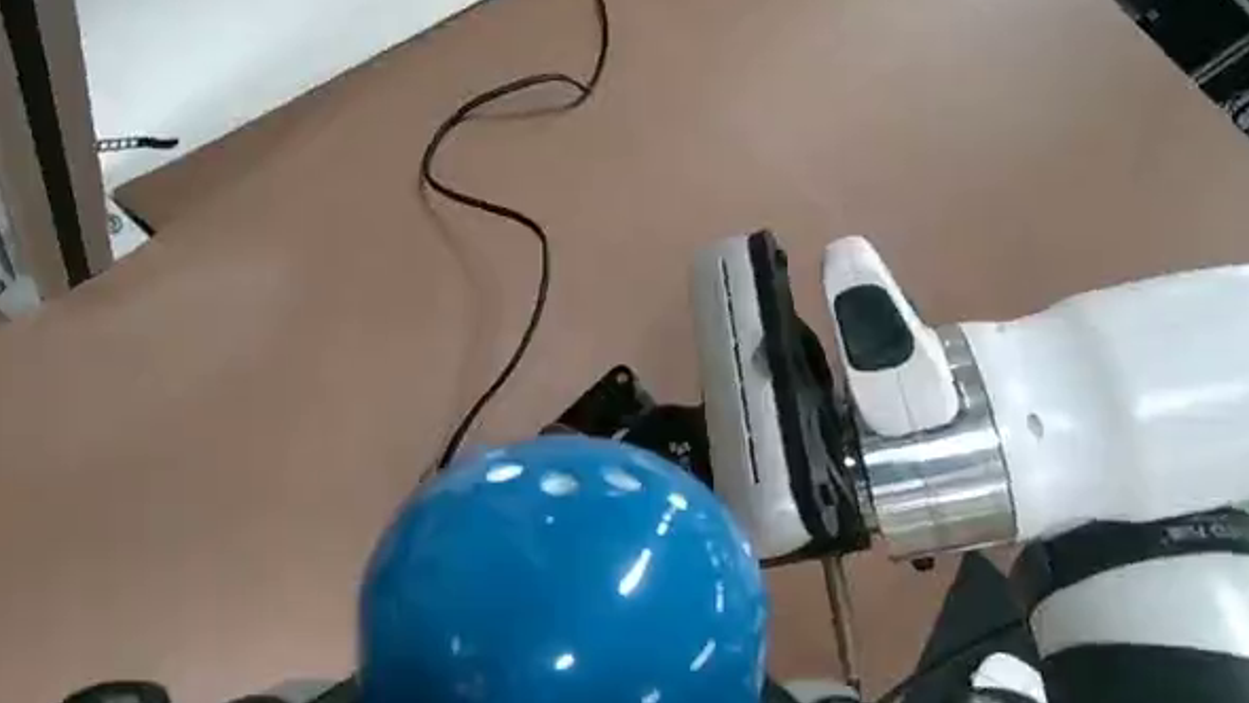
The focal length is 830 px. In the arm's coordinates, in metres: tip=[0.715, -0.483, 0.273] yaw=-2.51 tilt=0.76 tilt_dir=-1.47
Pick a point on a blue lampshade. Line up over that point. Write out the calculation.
Blue lampshade: pixel (562, 615)
Where the gripper would land: (583, 625)
Offset right in the picture ≈ -0.024 m
Offset up in the picture ≈ -0.011 m
Picture right, in the arm's axes = (cos(yaw), sin(yaw)) = (cos(-2.51), sin(-2.51)) = (-0.807, -0.590)
Picture up, in the arm's axes = (-sin(yaw), cos(yaw)) = (0.590, -0.807)
Move = offset right · picture right + offset up · picture up = -0.024 · (-0.807, -0.590) + (-0.011) · (0.590, -0.807) = (0.013, 0.023) m
Goal = tip + move = (0.715, -0.483) + (0.013, 0.023) = (0.728, -0.460) m
Length of the move = √(0.013² + 0.023²) = 0.026 m
Lined up before moving (within 0.02 m)? 0.026 ≥ 0.02, so no
